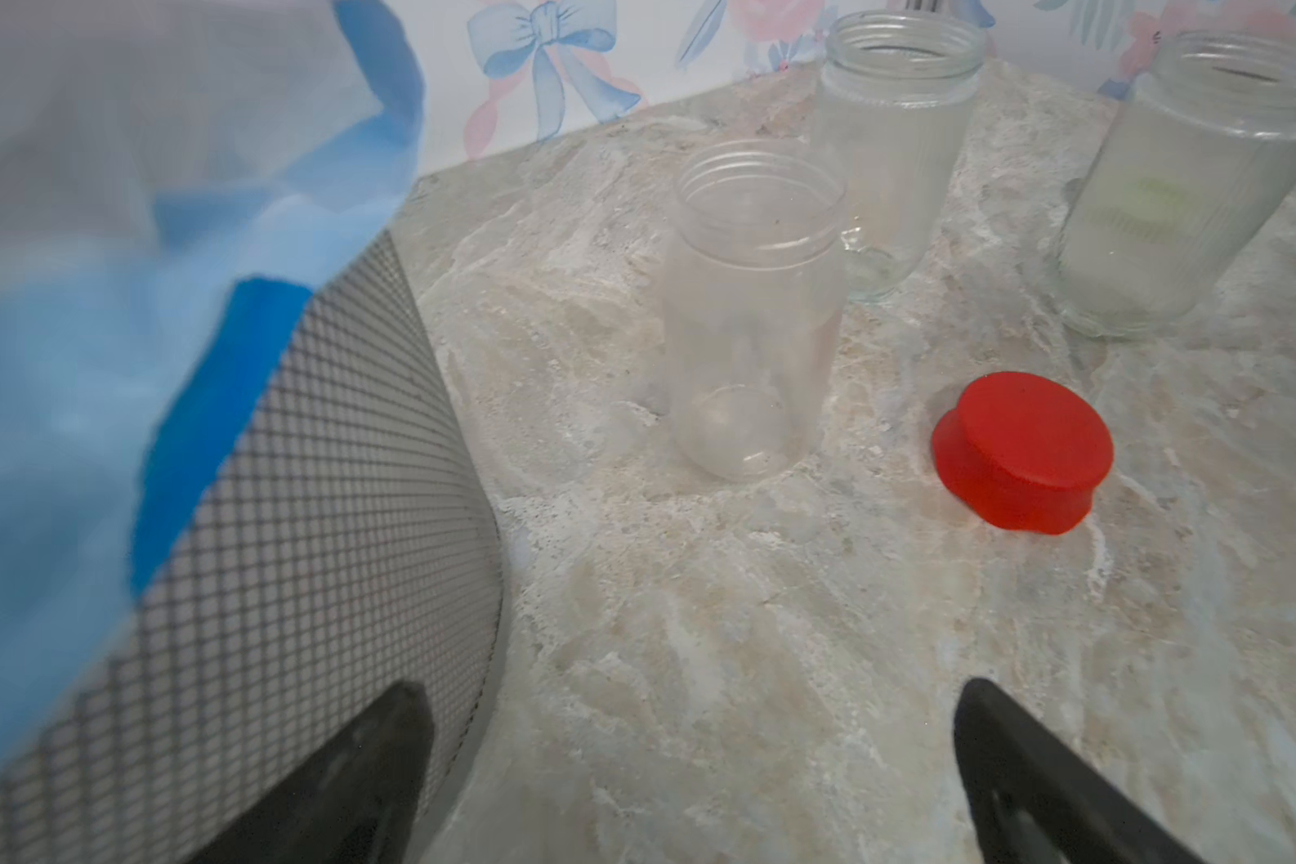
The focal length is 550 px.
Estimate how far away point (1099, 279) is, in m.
0.300
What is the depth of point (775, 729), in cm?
19.7
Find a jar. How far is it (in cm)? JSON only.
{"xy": [1225, 123], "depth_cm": 24.0}
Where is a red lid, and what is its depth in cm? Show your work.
Location: (1024, 447)
Edge pixels: (977, 512), (1073, 392)
Apparent size = √((1073 - 977)² + (512 - 392)²) = 154 px
Actual size ≈ 7.0 cm
Depth = focal length · actual size / apparent size = 550 · 7.0 / 154 = 25.0 cm
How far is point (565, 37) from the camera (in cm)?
50.7
